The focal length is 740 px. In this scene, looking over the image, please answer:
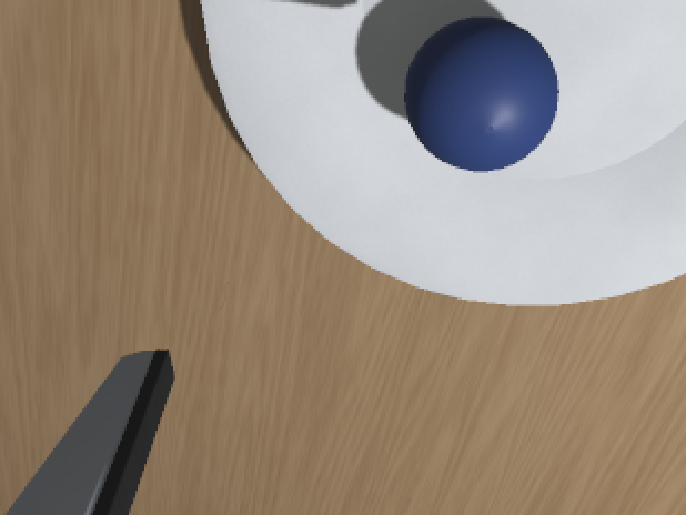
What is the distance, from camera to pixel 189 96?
23.4 centimetres

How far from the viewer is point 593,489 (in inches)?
13.36

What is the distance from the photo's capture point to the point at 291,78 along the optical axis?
21.5cm

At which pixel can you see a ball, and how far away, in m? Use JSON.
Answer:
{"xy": [480, 94], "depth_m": 0.179}

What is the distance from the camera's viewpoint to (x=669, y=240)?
238mm

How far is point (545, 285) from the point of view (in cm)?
25.0
